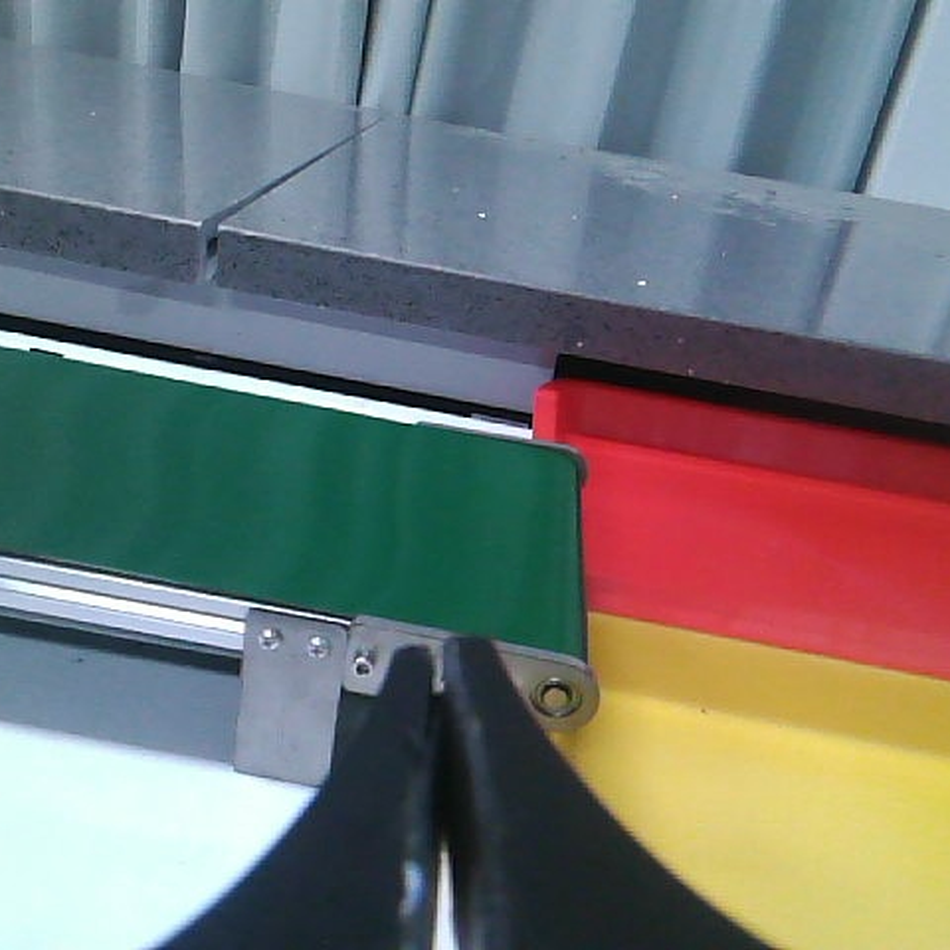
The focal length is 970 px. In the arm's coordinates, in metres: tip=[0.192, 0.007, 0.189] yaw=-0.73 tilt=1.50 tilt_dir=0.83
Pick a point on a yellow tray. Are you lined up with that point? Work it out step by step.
Yellow tray: at (762, 814)
Going straight down, the gripper lands: below the picture
Gap right in the picture ~ 0.134 m
Gap up in the picture ~ 0.174 m
Picture right, in the arm's axes = (cos(yaw), sin(yaw)) = (cos(-0.73), sin(-0.73)) = (0.745, -0.667)
Picture up, in the arm's axes = (-sin(yaw), cos(yaw)) = (0.667, 0.745)
Move = gap right * picture right + gap up * picture up = 0.134 * (0.745, -0.667) + 0.174 * (0.667, 0.745) = (0.216, 0.040) m
Target = tip + move = (0.192, 0.007) + (0.216, 0.040) = (0.408, 0.047) m
Distance to move = sqrt(0.216**2 + 0.040**2) = 0.220 m
Lined up (within 0.02 m)? 0.220 >= 0.02, so no
